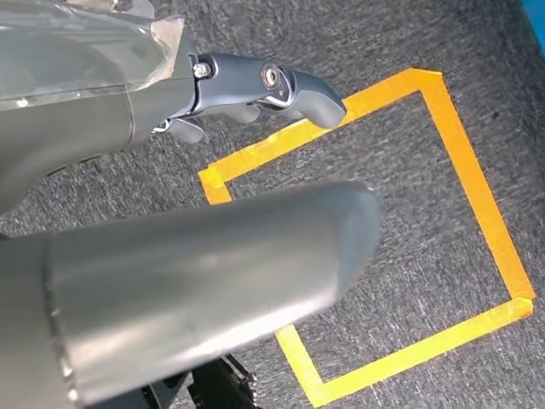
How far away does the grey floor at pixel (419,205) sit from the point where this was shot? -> 0.651 m
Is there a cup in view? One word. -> No
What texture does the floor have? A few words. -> Flecked, carpet-like texture
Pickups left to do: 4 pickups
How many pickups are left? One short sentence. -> There are 4 pickups left to do.
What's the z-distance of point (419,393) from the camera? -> 0.693 m
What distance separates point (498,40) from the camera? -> 0.637 m
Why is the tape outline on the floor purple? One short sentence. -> The tape outline is yellow-orange, not purple.
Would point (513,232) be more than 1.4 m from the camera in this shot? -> no
